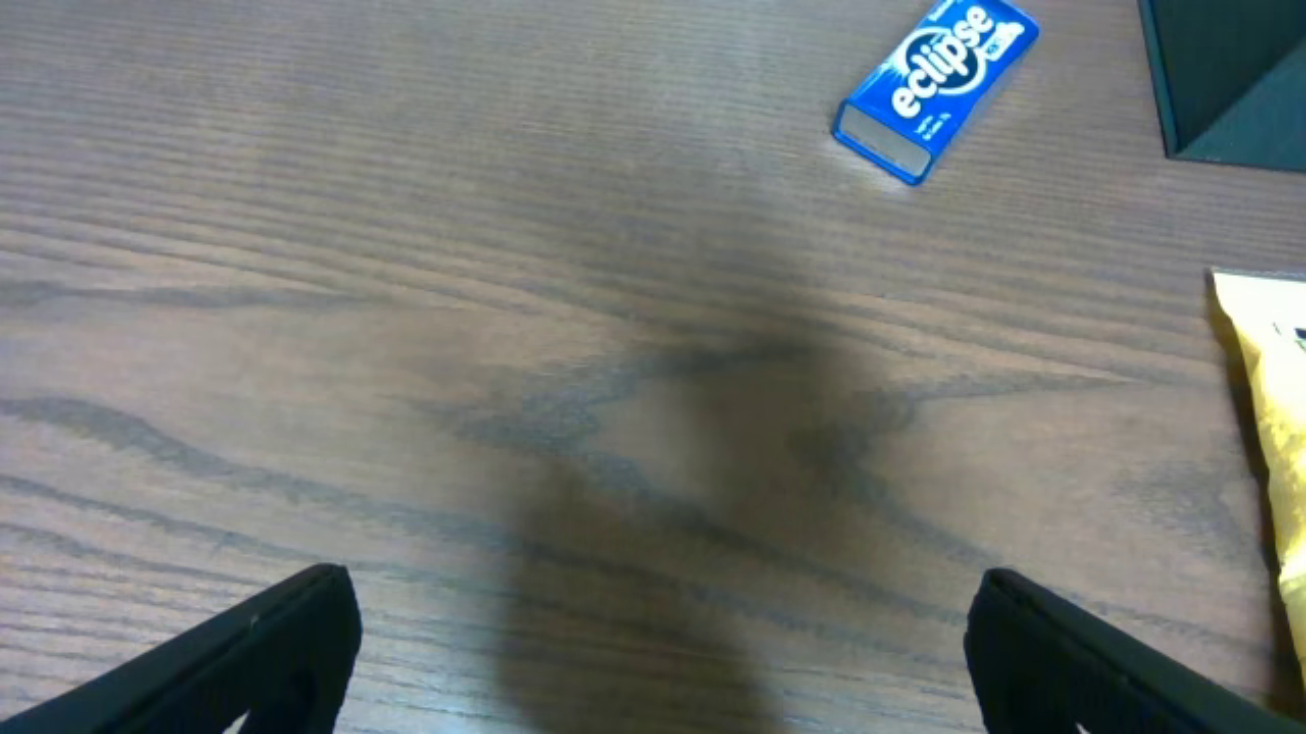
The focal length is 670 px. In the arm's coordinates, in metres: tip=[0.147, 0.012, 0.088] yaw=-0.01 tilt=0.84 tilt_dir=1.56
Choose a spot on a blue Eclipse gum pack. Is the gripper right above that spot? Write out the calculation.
Blue Eclipse gum pack: pixel (900, 119)
Spot straight below the gripper: (653, 618)
Gap right in the image ~ 0.082 m
Gap up in the image ~ 0.160 m
Image right, in the arm's axes = (cos(yaw), sin(yaw)) = (cos(-0.01), sin(-0.01)) = (1.000, -0.010)
Image up, in the arm's axes = (-sin(yaw), cos(yaw)) = (0.010, 1.000)
Move = gap right * image right + gap up * image up = 0.082 * (1.000, -0.010) + 0.160 * (0.010, 1.000) = (0.084, 0.159) m
Goal = tip + move = (0.147, 0.012) + (0.084, 0.159) = (0.231, 0.171) m
Distance to move = sqrt(0.084**2 + 0.159**2) = 0.180 m
Lined up (within 0.02 m)? 0.180 >= 0.02, so no
